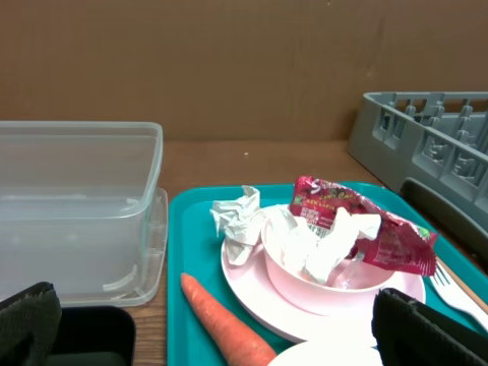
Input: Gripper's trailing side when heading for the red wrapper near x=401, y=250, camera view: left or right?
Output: Left.
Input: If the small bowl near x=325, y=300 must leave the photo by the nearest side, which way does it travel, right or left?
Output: Right.
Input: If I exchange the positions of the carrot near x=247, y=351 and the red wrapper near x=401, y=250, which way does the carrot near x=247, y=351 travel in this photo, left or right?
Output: Right.
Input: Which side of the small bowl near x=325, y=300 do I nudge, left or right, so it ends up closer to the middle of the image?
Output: Right.
